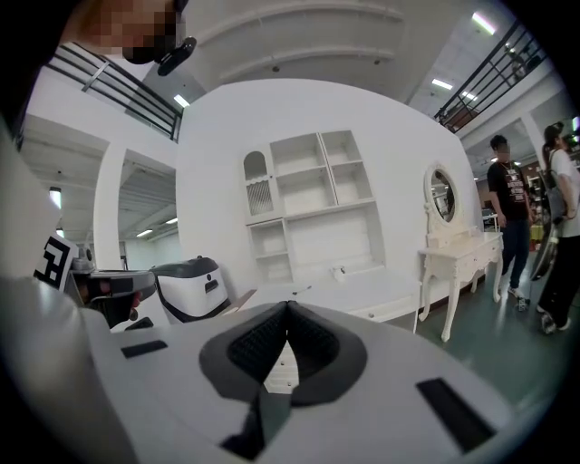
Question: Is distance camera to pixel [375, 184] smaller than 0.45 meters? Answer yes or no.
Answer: no

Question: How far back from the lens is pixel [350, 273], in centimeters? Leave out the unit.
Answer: 93.3

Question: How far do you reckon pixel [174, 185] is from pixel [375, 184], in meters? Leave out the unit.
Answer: 2.738

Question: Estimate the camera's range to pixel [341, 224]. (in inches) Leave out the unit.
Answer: 45.3

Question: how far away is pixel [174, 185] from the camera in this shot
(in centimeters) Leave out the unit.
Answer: 175.8

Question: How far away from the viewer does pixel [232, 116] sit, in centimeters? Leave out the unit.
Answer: 132.1

